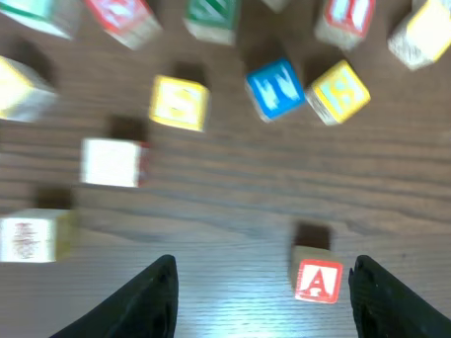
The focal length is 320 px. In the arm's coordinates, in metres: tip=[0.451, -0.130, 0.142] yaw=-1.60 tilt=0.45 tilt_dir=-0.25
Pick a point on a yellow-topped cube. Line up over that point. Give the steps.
Yellow-topped cube: pixel (179, 95)
Going straight down, the gripper lands at: (239, 199)
Gap right in the image ≈ -0.041 m
Gap up in the image ≈ 0.073 m
Image right, in the arm's axes = (cos(yaw), sin(yaw)) = (cos(-1.60), sin(-1.60)) = (-0.029, -1.000)
Image up, in the arm's axes = (-sin(yaw), cos(yaw)) = (1.000, -0.029)
Move = gap right × image right + gap up × image up = -0.041 × (-0.029, -1.000) + 0.073 × (1.000, -0.029) = (0.074, 0.039) m
Target = tip + move = (0.451, -0.130) + (0.074, 0.039) = (0.525, -0.091) m
Distance to move = √(0.074² + 0.039²) = 0.084 m
Lined up to begin with (within 0.02 m)? 0.084 ≥ 0.02, so no
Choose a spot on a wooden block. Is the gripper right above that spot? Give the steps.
Wooden block: pixel (337, 95)
Going straight down, the gripper lands at: (239, 199)
Gap right in the image ≈ 0.064 m
Gap up in the image ≈ 0.076 m
Image right, in the arm's axes = (cos(yaw), sin(yaw)) = (cos(-1.60), sin(-1.60)) = (-0.029, -1.000)
Image up, in the arm's axes = (-sin(yaw), cos(yaw)) = (1.000, -0.029)
Move = gap right × image right + gap up × image up = 0.064 × (-0.029, -1.000) + 0.076 × (1.000, -0.029) = (0.074, -0.066) m
Target = tip + move = (0.451, -0.130) + (0.074, -0.066) = (0.525, -0.196) m
Distance to move = √(0.074² + (-0.066)²) = 0.099 m
Lined up (within 0.02 m)? 0.099 ≥ 0.02, so no
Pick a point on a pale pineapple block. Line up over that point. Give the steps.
Pale pineapple block: pixel (35, 230)
Going straight down, the gripper lands at: (239, 199)
Gap right in the image ≈ -0.133 m
Gap up in the image ≈ -0.015 m
Image right, in the arm's axes = (cos(yaw), sin(yaw)) = (cos(-1.60), sin(-1.60)) = (-0.029, -1.000)
Image up, in the arm's axes = (-sin(yaw), cos(yaw)) = (1.000, -0.029)
Move = gap right × image right + gap up × image up = -0.133 × (-0.029, -1.000) + (-0.015) × (1.000, -0.029) = (-0.011, 0.133) m
Target = tip + move = (0.451, -0.130) + (-0.011, 0.133) = (0.440, 0.003) m
Distance to move = √((-0.011)² + 0.133²) = 0.133 m
Lined up to begin with (within 0.02 m)? 0.133 ≥ 0.02, so no
